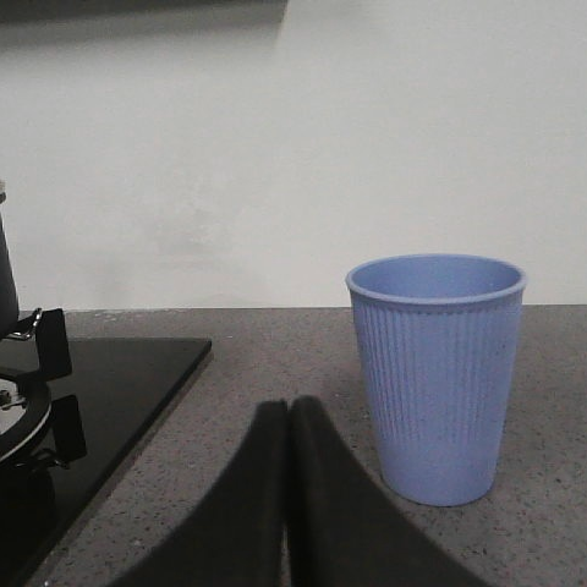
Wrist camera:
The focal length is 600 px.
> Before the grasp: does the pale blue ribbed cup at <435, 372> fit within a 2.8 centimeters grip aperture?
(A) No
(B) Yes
(A)
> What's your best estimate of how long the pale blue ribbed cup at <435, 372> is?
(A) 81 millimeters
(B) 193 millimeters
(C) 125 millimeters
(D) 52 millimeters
(C)
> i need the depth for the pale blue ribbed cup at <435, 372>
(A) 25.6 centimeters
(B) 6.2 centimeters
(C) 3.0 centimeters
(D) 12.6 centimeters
(A)
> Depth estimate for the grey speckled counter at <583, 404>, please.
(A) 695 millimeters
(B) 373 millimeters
(B)
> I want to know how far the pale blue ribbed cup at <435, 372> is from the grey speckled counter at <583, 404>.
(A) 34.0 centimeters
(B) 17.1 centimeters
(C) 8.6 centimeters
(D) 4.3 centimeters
(B)
